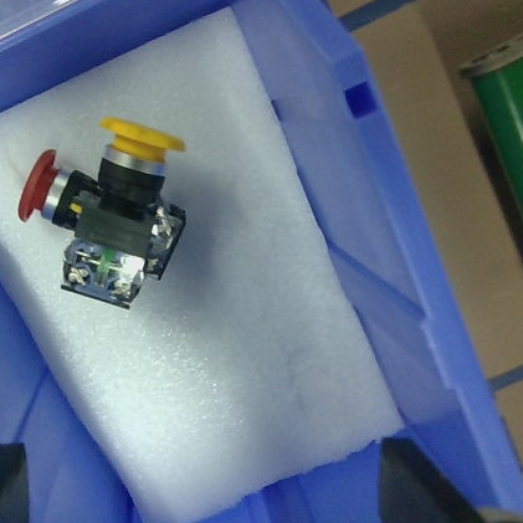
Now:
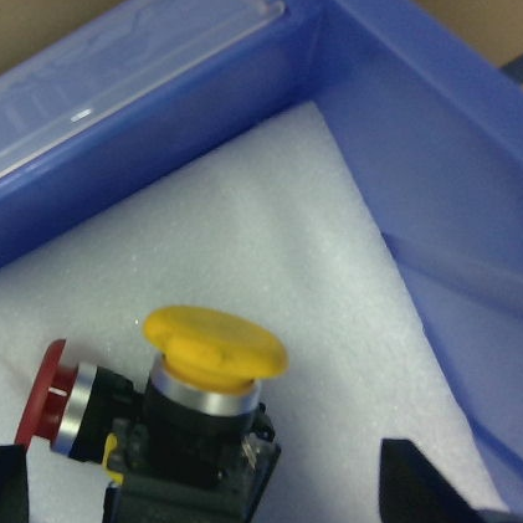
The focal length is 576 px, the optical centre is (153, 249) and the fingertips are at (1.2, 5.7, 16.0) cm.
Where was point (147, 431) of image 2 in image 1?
[100, 198]
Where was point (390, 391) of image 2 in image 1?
[272, 214]
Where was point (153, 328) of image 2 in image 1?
[103, 123]
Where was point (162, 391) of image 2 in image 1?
[107, 160]
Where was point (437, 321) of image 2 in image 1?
[307, 166]
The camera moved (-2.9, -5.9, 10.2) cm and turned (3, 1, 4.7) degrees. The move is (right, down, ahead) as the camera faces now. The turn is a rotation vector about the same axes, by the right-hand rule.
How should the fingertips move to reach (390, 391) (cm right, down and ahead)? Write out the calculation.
Same point in image 1: (272, 214)
Lens distortion: small
Corrected for the turn = (272, 214) rotated by (-3, -1, -4.7) degrees = (259, 235)
Disparity in y = 235 - 391 = -156 px
Pixels from centre = 235 - 249 = -14 px
Depth = (focal length * move down - pixels from centre * move ahead) / disparity = (576 * (-5.9) - (-14) * 10.2) / (-156) = (-3398.4 - (-142.8)) / (-156) = -3255.6 / (-156) = 20.9 cm
Right of the camera = (x - centre x) * depth / focal length = (390 - 153) * 20.9 / 576 = 8.6 cm
Down from the camera = (y - centre y) * depth / focal length = (391 - 249) * 20.9 / 576 = 5.2 cm
Offset = (right, down, depth) - fingertips = (8.6, 5.2, 20.9) - (1.2, 5.7, 16.0) = (7.4, -0.5, 4.9) cm
Between the fingers? no
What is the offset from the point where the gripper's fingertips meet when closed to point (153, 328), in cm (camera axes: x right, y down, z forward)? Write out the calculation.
Same point in image 1: (103, 123)
Lens distortion: small
Corrected for the turn = (103, 123) rotated by (-3, -1, -4.7) degrees = (85, 159)
Disparity in y = 159 - 328 = -169 px
Pixels from centre = 159 - 249 = -90 px
Depth = (focal length * move down - pixels from centre * move ahead) / disparity = (576 * (-5.9) - (-90) * 10.2) / (-169) = (-3398.4 - (-918)) / (-169) = -2480.4 / (-169) = 14.7 cm
Right of the camera = (x - centre x) * depth / focal length = (153 - 153) * 14.7 / 576 = 0.0 cm
Down from the camera = (y - centre y) * depth / focal length = (328 - 249) * 14.7 / 576 = 2.0 cm
Offset = (right, down, depth) - fingertips = (0.0, 2.0, 14.7) - (1.2, 5.7, 16.0) = (-1.2, -3.7, -1.3) cm
Between the fingers? no
